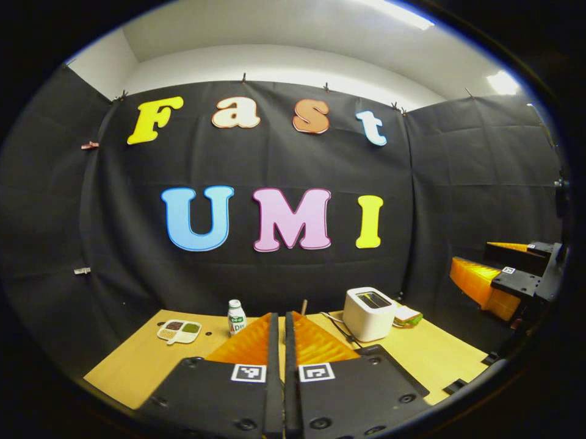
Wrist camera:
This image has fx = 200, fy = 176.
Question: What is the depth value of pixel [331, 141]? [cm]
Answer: 94.9 cm

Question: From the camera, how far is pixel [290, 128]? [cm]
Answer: 90.4 cm

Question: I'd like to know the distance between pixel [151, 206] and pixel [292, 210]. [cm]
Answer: 66.2 cm

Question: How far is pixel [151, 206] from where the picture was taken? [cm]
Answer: 73.0 cm

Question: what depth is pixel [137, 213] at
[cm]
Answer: 70.5 cm

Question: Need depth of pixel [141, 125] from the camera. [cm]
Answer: 72.0 cm

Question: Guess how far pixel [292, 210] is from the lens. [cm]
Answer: 87.7 cm

